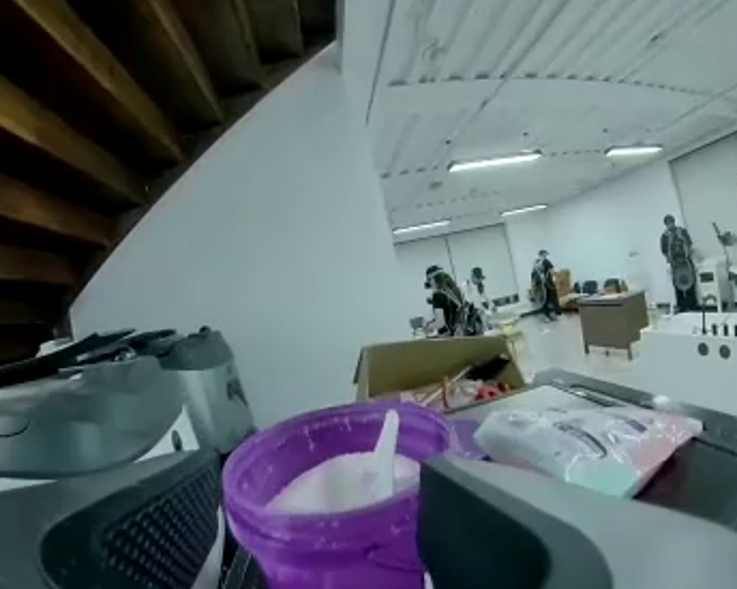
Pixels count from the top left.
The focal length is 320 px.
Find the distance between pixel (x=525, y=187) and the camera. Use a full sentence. The distance between the lens and pixel (x=525, y=187) is 4.39 m.
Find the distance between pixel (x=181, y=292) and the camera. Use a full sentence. The distance between the lens and pixel (x=181, y=292) is 1.39 m.
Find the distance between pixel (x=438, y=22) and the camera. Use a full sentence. The distance between the lens and pixel (x=438, y=22) is 1.67 m.
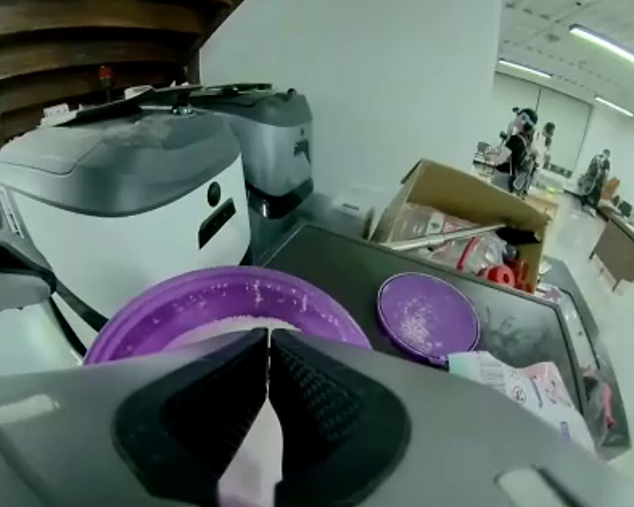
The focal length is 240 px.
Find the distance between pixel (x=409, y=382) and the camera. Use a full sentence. The distance between the lens and pixel (x=409, y=382) is 0.07 m.
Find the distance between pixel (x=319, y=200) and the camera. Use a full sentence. The distance between the lens and pixel (x=319, y=200) is 1.33 m.
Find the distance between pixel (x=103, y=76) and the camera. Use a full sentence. The distance between the lens and pixel (x=103, y=76) is 0.73 m.
